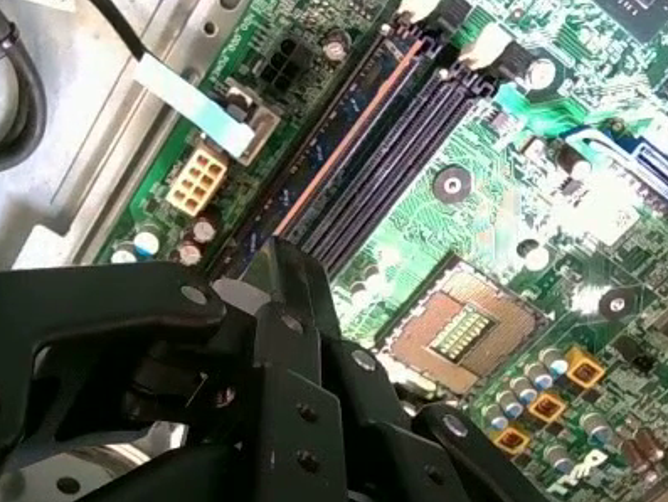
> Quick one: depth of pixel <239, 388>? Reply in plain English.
0.100 m.
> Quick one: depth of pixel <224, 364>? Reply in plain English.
0.108 m.
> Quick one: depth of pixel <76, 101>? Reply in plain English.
0.204 m.
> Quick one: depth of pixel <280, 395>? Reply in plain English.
0.090 m.
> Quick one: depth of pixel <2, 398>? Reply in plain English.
0.066 m.
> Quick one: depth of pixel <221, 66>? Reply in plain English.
0.191 m.
